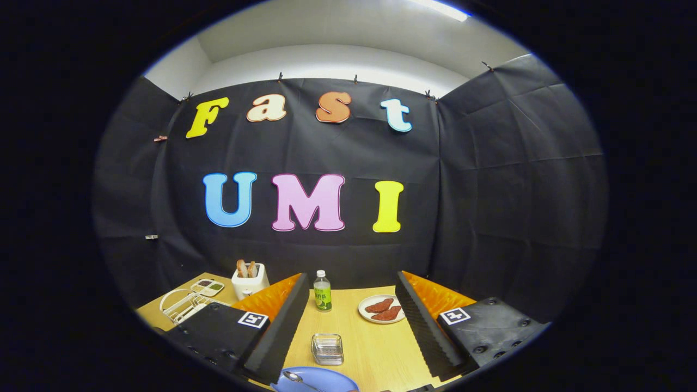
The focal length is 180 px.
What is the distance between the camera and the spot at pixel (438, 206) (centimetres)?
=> About 96.2 cm.
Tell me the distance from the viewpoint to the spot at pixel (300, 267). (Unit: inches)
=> About 31.7 in.
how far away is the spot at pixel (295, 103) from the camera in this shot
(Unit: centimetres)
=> About 78.7 cm.
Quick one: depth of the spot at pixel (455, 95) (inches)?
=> About 31.9 in.
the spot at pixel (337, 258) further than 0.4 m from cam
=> Yes.
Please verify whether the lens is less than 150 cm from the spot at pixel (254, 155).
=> Yes.
